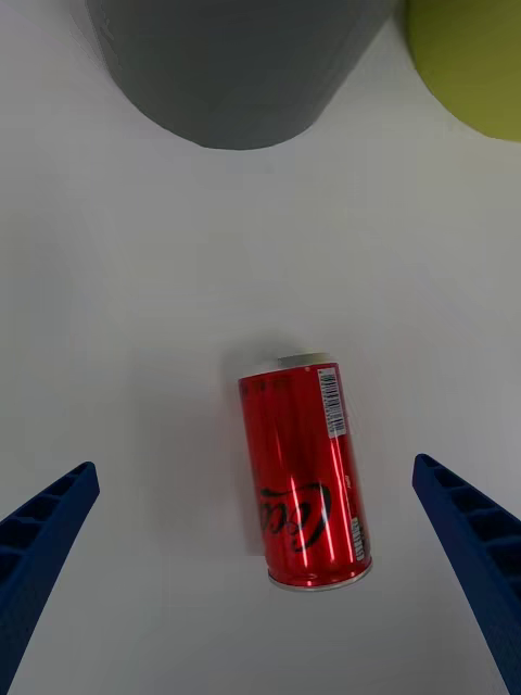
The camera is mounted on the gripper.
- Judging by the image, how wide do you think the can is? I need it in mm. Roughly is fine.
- 48mm
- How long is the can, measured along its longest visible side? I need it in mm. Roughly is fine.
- 99mm
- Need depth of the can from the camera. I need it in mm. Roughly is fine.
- 195mm
